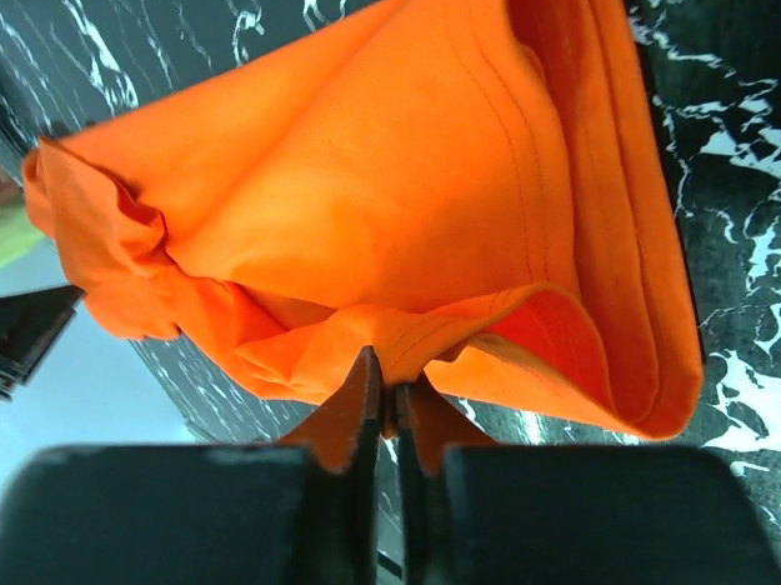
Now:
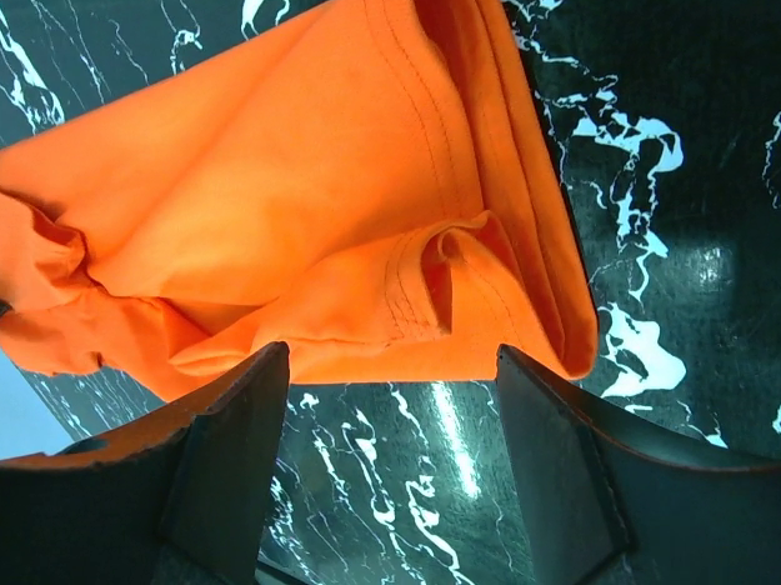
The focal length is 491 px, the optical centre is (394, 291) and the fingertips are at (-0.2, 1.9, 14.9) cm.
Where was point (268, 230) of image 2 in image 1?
[333, 232]
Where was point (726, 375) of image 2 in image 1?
out of view
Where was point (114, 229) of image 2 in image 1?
[188, 213]
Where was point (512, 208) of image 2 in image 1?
[612, 240]
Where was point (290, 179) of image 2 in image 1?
[357, 187]
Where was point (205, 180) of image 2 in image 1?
[271, 179]
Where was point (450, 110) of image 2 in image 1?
[545, 132]
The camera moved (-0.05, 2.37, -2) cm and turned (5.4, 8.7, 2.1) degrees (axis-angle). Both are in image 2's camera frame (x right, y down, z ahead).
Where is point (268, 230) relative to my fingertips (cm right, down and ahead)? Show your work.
Same point in image 1: (333, 232)
Lens distortion: small
Corrected for the turn = (333, 232) rotated by (-5.4, -8.7, -2.1) degrees = (255, 281)
Parallax in y = 281 - 230 = 51 px
Pixels from centre = 281 - 291 = -10 px
Depth = (focal length × move down - pixels from centre × move ahead) / parallax = (491 × 2.37 - (-10) × (-2)) / 51 = (1163.67 - 20) / 51 = 1143.67 / 51 = 22.4 cm
Right of the camera = (x - centre x) × depth / focal length = (268 - 394) × 22.4 / 491 = -5.7 cm
Down from the camera = (y - centre y) × depth / focal length = (230 - 291) × 22.4 / 491 = -2.8 cm
From the fingertips = (right, down, depth) - fingertips = (-5.7, -2.8, 22.4) - (-0.2, 1.9, 14.9) = (-5.5, -4.7, 7.5) cm
If I closed now, would that point be between the fingertips? no
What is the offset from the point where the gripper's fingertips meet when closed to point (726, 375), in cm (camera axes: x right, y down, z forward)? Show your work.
Same point in image 1: out of view, so can't triangulate
Depth ≈ 16.4 cm
Right of the camera = (x - centre x) × depth / focal length = (726 - 394) × 16.4 / 491 = 11.1 cm
Down from the camera = (y - centre y) × depth / focal length = (375 - 291) × 16.4 / 491 = 2.8 cm
From the fingertips = (right, down, depth) - fingertips = (11.1, 2.8, 16.4) - (-0.2, 1.9, 14.9) = (11.3, 0.9, 1.5) cm
If I closed now, would that point be between the fingertips? no
